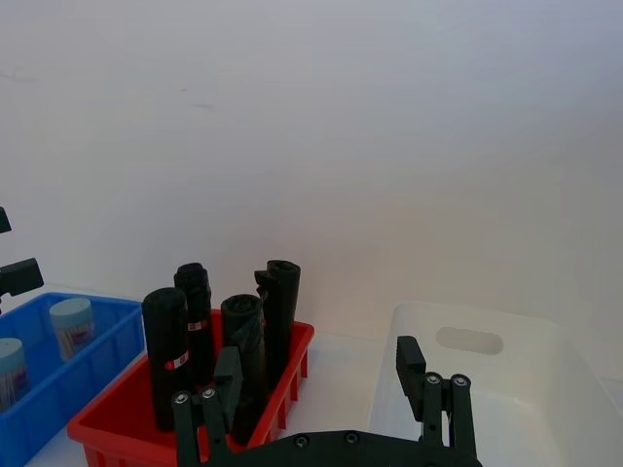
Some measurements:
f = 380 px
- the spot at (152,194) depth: 64cm
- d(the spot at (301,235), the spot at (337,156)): 13cm
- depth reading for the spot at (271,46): 51cm
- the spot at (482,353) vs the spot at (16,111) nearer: The spot at (482,353)
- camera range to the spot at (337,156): 53cm
